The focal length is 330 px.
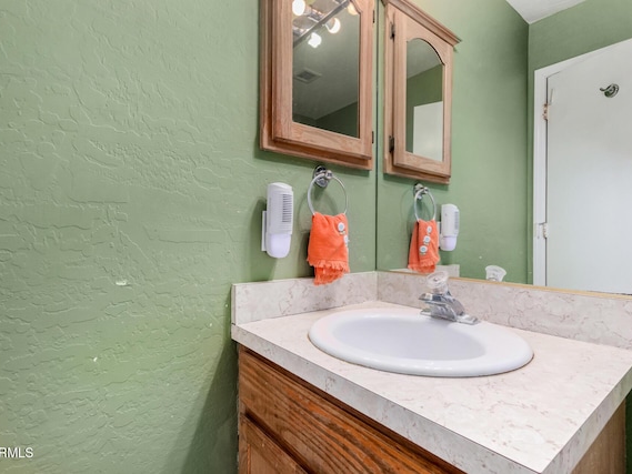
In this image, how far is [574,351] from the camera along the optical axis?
0.68 m

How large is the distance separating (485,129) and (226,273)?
0.88m

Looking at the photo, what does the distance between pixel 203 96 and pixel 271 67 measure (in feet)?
0.73

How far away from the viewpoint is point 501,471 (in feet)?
1.15

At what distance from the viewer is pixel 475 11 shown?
1.11 meters

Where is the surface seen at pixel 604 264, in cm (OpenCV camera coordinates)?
(64, 6, 74)

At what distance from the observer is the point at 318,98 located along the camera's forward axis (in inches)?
41.2

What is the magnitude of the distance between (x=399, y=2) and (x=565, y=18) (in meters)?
0.59

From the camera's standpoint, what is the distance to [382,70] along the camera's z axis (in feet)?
4.09

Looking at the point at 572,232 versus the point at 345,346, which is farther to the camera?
the point at 572,232

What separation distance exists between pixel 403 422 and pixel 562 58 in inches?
36.9

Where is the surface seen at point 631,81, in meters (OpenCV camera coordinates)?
(0.68, -0.33, 0.72)

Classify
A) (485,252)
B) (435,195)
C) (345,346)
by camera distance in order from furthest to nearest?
(435,195)
(485,252)
(345,346)

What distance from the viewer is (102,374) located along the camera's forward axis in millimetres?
721

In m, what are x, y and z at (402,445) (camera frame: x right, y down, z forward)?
(0.12, 0.29, 0.47)

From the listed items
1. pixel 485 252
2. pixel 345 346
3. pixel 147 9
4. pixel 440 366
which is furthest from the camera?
pixel 485 252

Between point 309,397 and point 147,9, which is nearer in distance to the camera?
point 309,397

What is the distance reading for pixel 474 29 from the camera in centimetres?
109

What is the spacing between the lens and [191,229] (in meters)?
0.83

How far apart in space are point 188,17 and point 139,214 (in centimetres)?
52

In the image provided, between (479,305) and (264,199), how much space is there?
2.20 ft

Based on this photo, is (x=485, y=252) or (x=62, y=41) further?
(x=485, y=252)

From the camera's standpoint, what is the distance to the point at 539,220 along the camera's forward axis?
0.86 metres
